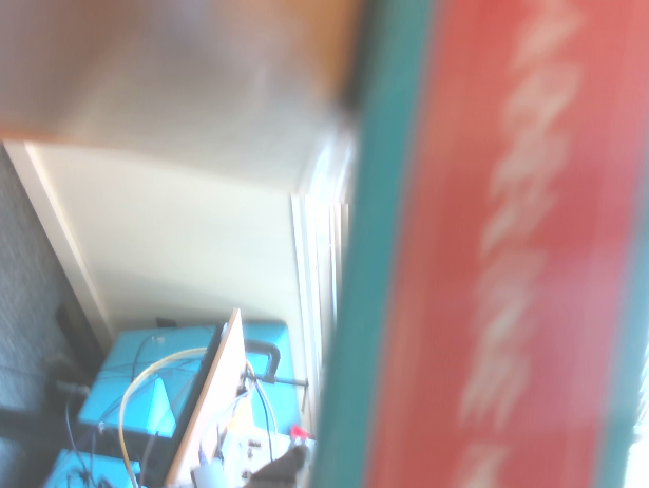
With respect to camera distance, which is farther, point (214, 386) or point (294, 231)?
point (294, 231)

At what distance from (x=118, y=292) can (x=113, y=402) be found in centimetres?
55.6

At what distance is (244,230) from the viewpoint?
7.414ft

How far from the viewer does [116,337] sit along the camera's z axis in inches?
109.02

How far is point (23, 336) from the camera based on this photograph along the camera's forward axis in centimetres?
225.1

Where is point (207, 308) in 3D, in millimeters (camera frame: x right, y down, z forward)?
(-474, 263, 2591)

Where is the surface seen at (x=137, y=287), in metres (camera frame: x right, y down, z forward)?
(-0.739, 0.173, 2.540)

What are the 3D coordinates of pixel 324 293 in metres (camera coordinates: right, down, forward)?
(0.000, 0.192, 2.499)

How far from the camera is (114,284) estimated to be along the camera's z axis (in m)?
2.541

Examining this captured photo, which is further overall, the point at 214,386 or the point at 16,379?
the point at 16,379

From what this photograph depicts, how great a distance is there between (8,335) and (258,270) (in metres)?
0.865

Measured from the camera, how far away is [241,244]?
2.309 metres

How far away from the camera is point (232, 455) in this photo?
57.31 inches

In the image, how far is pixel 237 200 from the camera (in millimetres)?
2160

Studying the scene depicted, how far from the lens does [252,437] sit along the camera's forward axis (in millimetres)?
1566

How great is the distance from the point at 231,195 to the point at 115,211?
44.2 cm

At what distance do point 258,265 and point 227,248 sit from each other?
0.435ft

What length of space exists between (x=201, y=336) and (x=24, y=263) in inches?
26.82

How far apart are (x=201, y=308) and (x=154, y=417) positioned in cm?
59.9

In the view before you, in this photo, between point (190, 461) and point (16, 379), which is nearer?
point (190, 461)

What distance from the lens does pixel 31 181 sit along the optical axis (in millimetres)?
2166
